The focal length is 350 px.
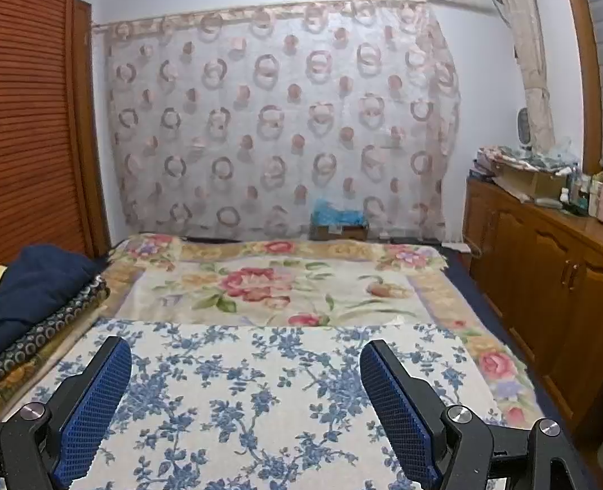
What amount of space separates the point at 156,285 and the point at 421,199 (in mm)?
1618

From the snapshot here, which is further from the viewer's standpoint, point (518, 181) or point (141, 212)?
point (141, 212)

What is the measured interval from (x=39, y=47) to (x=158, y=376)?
4.059 ft

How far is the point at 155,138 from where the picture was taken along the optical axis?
2023 mm

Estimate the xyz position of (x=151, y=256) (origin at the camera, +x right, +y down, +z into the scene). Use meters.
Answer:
(-0.616, 0.047, 1.342)

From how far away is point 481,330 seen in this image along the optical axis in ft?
2.950

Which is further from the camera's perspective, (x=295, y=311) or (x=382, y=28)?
(x=382, y=28)

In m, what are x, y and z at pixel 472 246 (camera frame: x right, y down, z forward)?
(1.104, 0.005, 2.044)

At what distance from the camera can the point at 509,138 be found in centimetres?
195.3

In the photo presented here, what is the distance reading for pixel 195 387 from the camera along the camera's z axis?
0.356 metres

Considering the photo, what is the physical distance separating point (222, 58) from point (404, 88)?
1.108 meters

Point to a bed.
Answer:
[469,343]

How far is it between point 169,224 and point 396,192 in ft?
4.874

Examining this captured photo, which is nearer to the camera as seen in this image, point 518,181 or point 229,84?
point 518,181

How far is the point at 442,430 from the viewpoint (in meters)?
0.070

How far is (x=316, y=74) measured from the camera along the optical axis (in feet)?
6.220

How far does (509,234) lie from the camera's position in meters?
1.574

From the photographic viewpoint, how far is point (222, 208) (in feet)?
7.126
